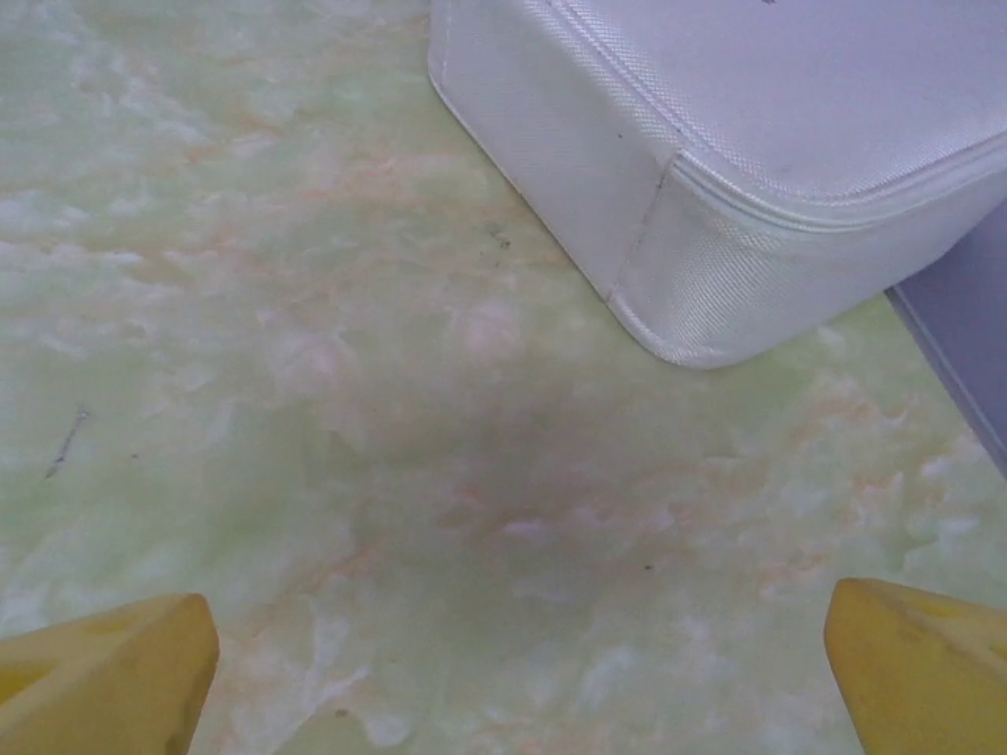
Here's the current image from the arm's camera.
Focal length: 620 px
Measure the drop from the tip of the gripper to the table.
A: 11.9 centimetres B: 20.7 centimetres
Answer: A
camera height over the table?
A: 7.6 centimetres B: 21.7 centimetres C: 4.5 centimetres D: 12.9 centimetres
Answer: B
